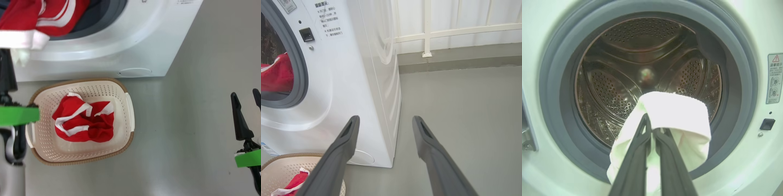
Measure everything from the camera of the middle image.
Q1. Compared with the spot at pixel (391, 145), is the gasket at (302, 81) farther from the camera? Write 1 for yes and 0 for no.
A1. 0

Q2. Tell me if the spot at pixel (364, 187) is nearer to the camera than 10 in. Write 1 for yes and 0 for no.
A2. 0

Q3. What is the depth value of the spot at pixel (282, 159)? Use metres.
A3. ~0.425 m

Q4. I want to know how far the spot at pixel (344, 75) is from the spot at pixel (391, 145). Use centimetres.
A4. ~30.2 cm

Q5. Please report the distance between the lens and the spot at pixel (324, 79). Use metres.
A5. ~0.279 m

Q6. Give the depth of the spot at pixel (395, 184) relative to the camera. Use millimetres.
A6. ~437 mm

